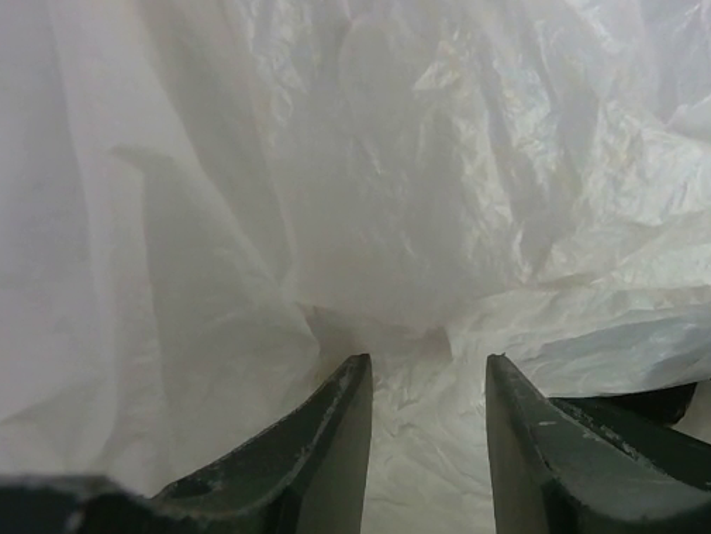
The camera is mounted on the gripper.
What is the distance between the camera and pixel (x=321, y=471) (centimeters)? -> ~8.4 cm
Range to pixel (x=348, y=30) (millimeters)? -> ~162 mm
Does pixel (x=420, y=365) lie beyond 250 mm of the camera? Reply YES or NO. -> NO
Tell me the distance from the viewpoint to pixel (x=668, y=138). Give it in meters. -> ~0.155 m
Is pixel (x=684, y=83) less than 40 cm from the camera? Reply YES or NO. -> YES
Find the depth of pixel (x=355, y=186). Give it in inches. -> ~6.6 in
